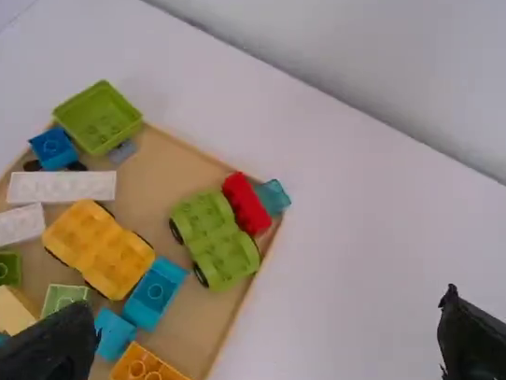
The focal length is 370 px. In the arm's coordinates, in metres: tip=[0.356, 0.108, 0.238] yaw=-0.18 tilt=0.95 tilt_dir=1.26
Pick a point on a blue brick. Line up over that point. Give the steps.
Blue brick: at (153, 294)
Where the gripper would land: (216, 360)
Gap right in the picture ≈ -0.060 m
Gap up in the picture ≈ 0.053 m
Picture right, in the arm's axes = (cos(yaw), sin(yaw)) = (cos(-0.18), sin(-0.18)) = (0.984, -0.179)
Picture up, in the arm's axes = (-sin(yaw), cos(yaw)) = (0.179, 0.984)
Move = gap right * picture right + gap up * picture up = -0.060 * (0.984, -0.179) + 0.053 * (0.179, 0.984) = (-0.050, 0.063) m
New position = tip + move = (0.356, 0.108) + (-0.050, 0.063) = (0.306, 0.171) m
Length of the move = sqrt((-0.050)^2 + 0.063^2) = 0.080 m
Lined up before the move (within 0.02 m)? 0.080 >= 0.02, so no
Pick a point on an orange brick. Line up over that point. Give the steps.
Orange brick: at (153, 375)
Where the gripper would land: (216, 360)
Gap right in the picture ≈ -0.052 m
Gap up in the picture ≈ -0.012 m
Picture right, in the arm's axes = (cos(yaw), sin(yaw)) = (cos(-0.18), sin(-0.18)) = (0.984, -0.179)
Picture up, in the arm's axes = (-sin(yaw), cos(yaw)) = (0.179, 0.984)
Move = gap right * picture right + gap up * picture up = -0.052 * (0.984, -0.179) + (-0.012) * (0.179, 0.984) = (-0.053, -0.003) m
New position = tip + move = (0.356, 0.108) + (-0.053, -0.003) = (0.303, 0.105) m
Length of the move = sqrt((-0.053)^2 + (-0.003)^2) = 0.053 m
Lined up before the move (within 0.02 m)? 0.053 >= 0.02, so no
